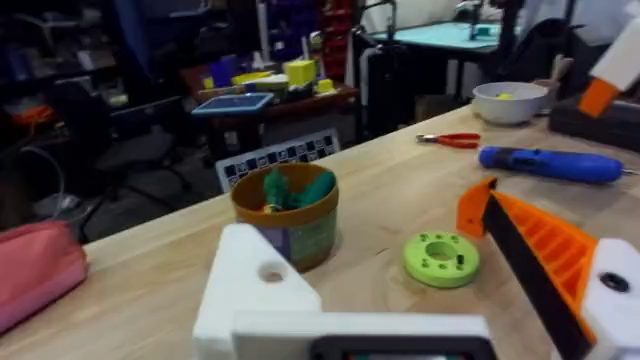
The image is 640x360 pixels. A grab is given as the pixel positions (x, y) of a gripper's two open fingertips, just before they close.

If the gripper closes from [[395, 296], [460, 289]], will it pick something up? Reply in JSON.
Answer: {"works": false, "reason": "finger_hits_object"}

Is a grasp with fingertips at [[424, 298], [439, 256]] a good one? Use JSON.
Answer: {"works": true}

